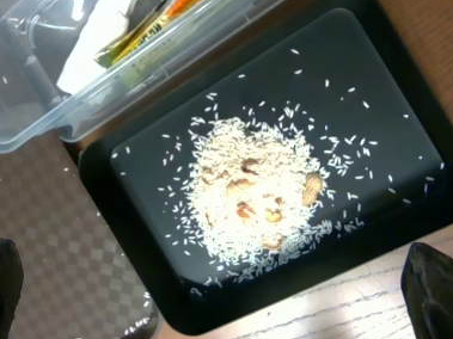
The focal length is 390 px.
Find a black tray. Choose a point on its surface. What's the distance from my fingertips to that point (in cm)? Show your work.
Where the fingertips would meet: pixel (206, 276), depth ~ 9.5 cm
Black tray: pixel (338, 44), depth ~ 30.6 cm
Forward = object depth - fingertip depth = 30.6 - 9.5 = 21.1 cm
Right of the fingertips ~ 10.4 cm
Down from the fingertips ~ -10.6 cm
Straight-line distance = sqrt(forward**2 + right**2 + down**2) = sqrt(21.1**2 + 10.4**2 + (-10.6)**2) = 25.8 cm
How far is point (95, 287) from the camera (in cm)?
38.7
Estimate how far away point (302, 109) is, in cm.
31.8
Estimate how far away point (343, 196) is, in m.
0.319
